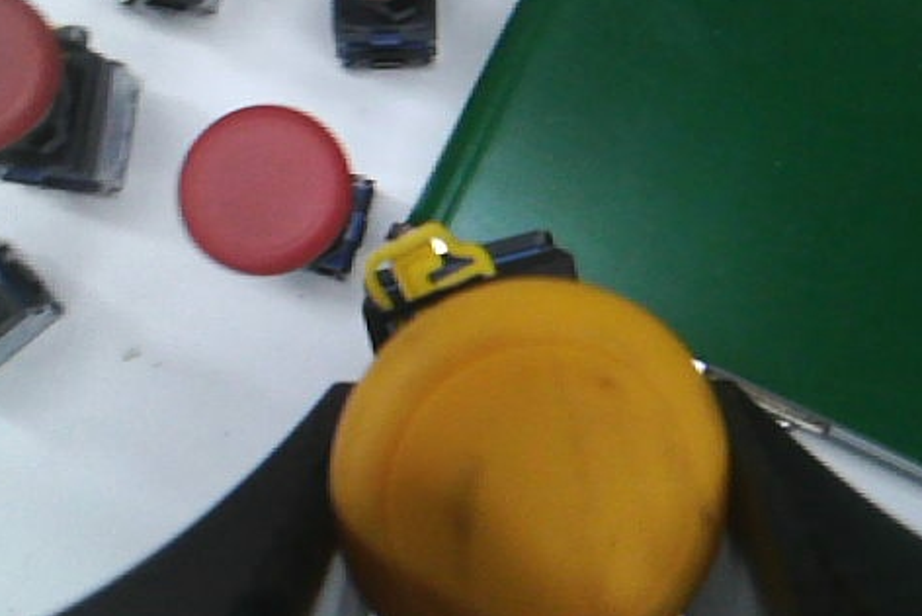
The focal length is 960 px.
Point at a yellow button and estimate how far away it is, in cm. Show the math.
Pixel: (526, 474)
Edge pixels: (337, 428), (725, 503)
Size in pixels = sqrt((725 - 337)**2 + (503 - 428)**2) = 395 px
Real size ~ 4.0 cm
Distance = focal length * real size / size in pixels = 960 * 4.0 / 395 = 9.7 cm
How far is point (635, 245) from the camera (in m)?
0.226
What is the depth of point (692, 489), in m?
0.095
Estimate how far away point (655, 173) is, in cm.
22.8
